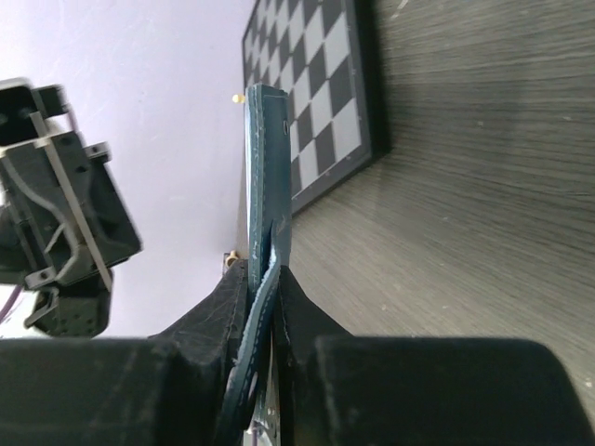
(1) I'd like the distance from the camera to pixel x=261, y=106.
Solution: Seen from the camera, pixel x=261, y=106 lies at a depth of 0.111 metres.
(2) Using depth, how far is pixel x=261, y=106 from pixel x=154, y=77?
Solution: Straight-line distance, pixel x=261, y=106 to pixel x=154, y=77: 0.640 metres.
(3) Work out how much farther pixel x=175, y=308 lies from the camera than pixel x=303, y=278 does.
Solution: Pixel x=175, y=308 sits deeper in the scene than pixel x=303, y=278, by 0.389 metres.
